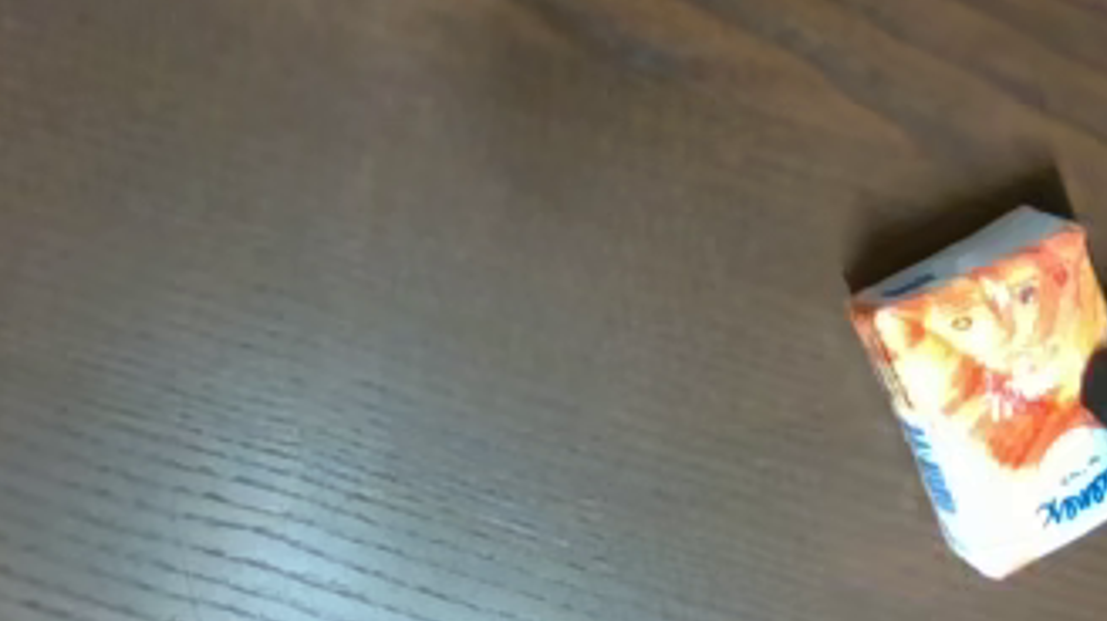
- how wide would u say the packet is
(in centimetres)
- roughly 4.4 cm
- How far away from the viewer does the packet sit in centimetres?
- roughly 24.4 cm
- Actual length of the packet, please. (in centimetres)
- roughly 7.5 cm
